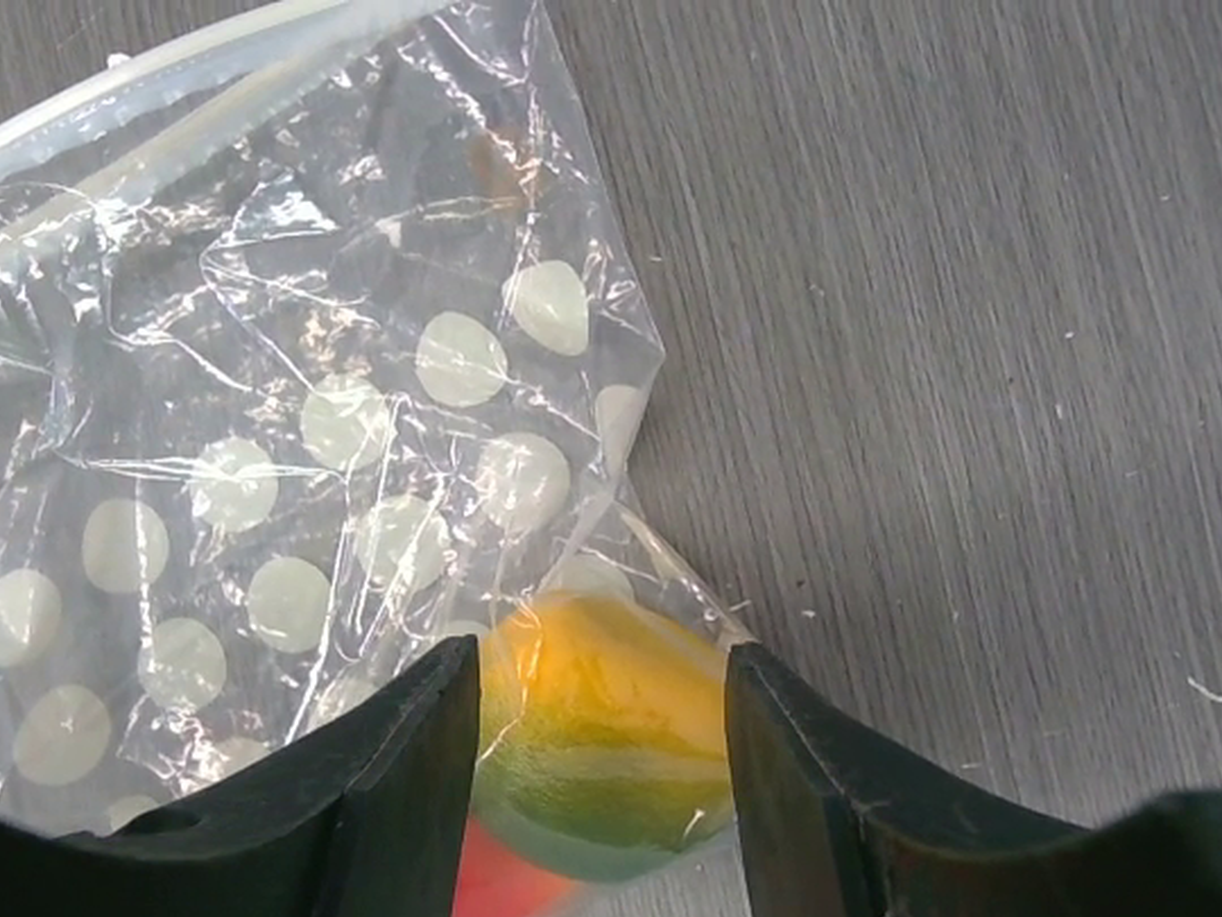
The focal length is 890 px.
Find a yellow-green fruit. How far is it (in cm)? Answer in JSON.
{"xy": [603, 780], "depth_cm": 18.9}
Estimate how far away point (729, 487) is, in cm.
26.2
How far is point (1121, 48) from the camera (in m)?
0.252
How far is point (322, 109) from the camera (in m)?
0.273
